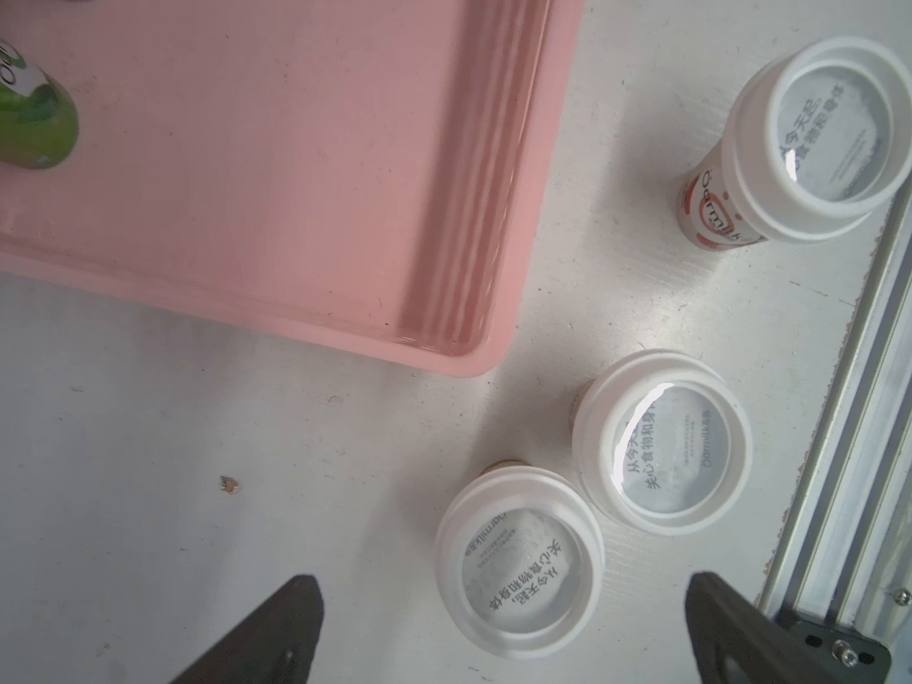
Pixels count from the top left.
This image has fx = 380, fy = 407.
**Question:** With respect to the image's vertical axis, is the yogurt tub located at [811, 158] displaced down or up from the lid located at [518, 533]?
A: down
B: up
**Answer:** B

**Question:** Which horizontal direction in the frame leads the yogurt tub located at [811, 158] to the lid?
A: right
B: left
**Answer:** B

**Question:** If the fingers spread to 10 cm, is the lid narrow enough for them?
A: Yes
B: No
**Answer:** A

